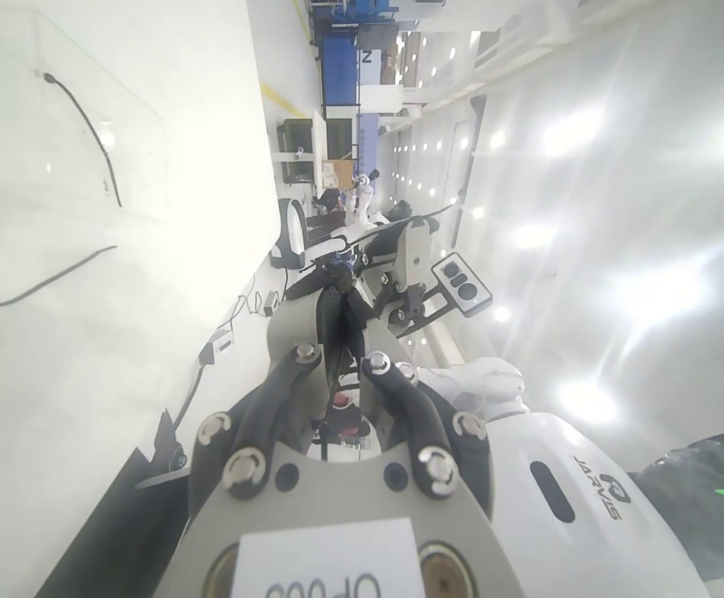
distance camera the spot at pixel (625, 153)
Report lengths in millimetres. 2935 millimetres, roughly.
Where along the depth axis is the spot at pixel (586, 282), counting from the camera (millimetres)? Looks like 3234 millimetres.
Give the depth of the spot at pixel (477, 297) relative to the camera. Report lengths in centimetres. Maybe 25.5 centimetres.
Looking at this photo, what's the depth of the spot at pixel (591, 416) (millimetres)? It's about 3076 millimetres away.
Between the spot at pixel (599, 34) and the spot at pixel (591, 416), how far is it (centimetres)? approx 479.7 centimetres
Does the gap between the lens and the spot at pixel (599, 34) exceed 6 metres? No
